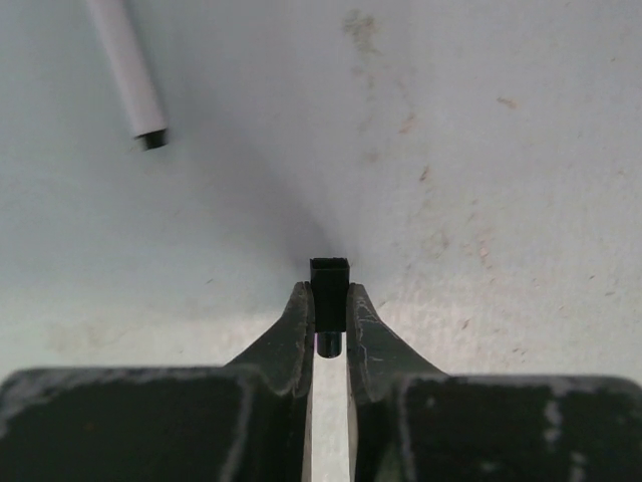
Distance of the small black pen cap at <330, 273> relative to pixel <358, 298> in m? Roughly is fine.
0.02
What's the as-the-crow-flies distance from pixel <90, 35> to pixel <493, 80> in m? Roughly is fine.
0.13
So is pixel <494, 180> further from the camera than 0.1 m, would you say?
yes
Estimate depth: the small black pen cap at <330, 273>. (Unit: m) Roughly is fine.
0.14
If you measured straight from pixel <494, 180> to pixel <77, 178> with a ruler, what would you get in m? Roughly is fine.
0.14
